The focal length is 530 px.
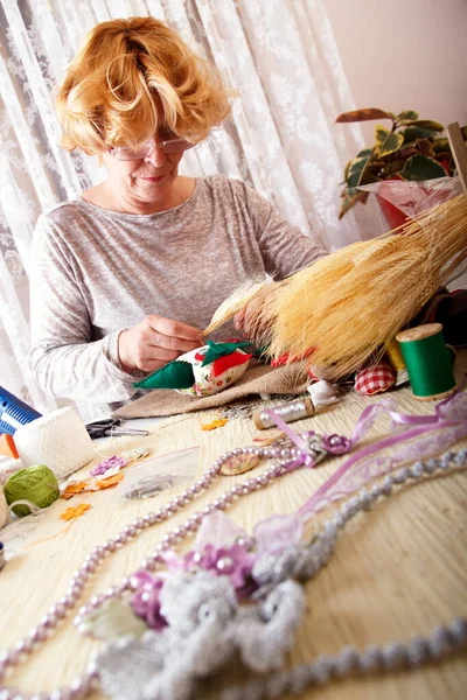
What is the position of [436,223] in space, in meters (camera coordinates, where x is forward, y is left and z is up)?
(0.63, -0.24, 0.15)

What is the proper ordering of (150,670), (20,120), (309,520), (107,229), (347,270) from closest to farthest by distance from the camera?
(150,670), (309,520), (347,270), (107,229), (20,120)

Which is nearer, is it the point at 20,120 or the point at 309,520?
the point at 309,520

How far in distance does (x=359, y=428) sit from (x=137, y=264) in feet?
2.67

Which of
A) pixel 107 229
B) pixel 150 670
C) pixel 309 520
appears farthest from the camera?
pixel 107 229

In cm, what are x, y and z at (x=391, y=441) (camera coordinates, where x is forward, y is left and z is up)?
(51, -15, -9)

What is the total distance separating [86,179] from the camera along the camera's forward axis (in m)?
1.65

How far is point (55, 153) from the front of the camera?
160 centimetres

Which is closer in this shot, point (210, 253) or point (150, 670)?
point (150, 670)

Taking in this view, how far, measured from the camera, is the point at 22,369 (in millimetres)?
1635

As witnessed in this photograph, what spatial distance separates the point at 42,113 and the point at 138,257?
684mm

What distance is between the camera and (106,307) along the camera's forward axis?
1.21m

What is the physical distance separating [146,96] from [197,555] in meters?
0.87

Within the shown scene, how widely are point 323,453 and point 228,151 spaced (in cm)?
137

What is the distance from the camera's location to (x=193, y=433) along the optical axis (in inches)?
31.4

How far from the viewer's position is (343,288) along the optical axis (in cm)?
61

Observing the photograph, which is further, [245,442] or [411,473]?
[245,442]

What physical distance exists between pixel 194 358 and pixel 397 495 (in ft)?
1.60

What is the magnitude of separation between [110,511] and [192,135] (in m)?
0.76

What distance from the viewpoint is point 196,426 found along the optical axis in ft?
2.72

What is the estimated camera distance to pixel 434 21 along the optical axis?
1814 mm

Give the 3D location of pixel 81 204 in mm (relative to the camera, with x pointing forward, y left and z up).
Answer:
(1250, 356, 340)

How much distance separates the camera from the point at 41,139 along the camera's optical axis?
1642mm
